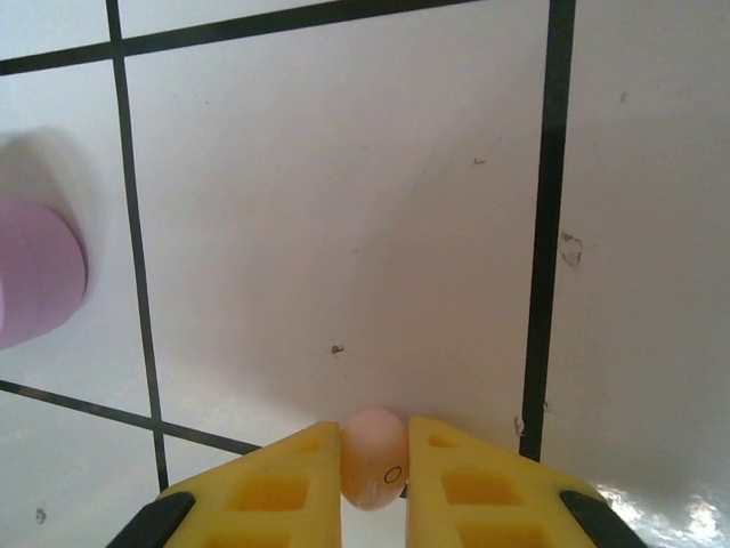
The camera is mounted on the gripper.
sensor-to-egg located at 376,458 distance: 9.0 centimetres
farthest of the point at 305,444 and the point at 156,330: the point at 156,330
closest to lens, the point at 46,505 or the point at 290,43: the point at 290,43
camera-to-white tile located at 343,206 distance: 9.3 centimetres
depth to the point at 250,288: 10.6 centimetres
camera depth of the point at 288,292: 10.2 centimetres
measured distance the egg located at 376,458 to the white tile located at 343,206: 5.1 centimetres
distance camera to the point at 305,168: 9.5 centimetres
